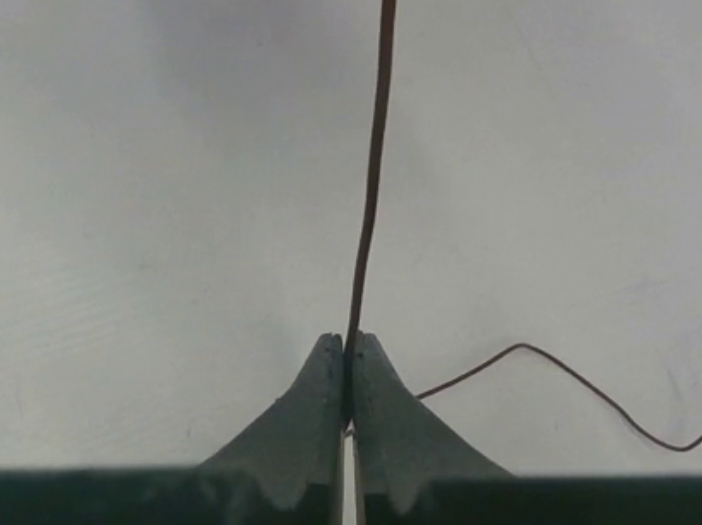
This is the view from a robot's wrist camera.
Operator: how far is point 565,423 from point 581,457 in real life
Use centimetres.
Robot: 1.5 centimetres
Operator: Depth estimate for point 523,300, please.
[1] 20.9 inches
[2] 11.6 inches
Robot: [2]
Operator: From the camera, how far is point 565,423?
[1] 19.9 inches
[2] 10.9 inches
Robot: [2]
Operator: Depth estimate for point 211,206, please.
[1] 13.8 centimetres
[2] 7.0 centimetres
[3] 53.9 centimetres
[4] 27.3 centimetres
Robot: [4]
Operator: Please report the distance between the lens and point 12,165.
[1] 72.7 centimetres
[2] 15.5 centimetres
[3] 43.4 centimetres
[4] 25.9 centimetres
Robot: [4]
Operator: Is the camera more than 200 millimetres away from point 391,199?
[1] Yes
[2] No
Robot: [1]
